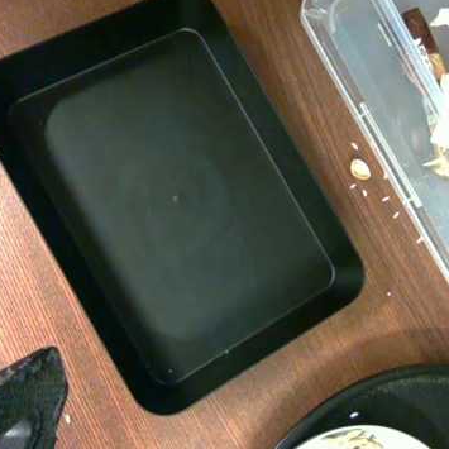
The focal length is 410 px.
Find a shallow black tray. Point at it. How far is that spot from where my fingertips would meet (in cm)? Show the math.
Where the fingertips would meet: pixel (264, 367), depth ≈ 9.5 cm
Shallow black tray: pixel (186, 220), depth ≈ 32.9 cm
Ahead = object depth − fingertip depth = 32.9 − 9.5 = 23.4 cm
Right of the fingertips ≈ -6.4 cm
Down from the fingertips ≈ -3.5 cm
Straight-line distance = √(ahead² + right² + down²) = √(23.4² + (-6.4)² + (-3.5)²) = 24.5 cm
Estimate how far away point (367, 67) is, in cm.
37.1
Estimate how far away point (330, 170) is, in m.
0.359
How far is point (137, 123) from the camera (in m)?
0.331
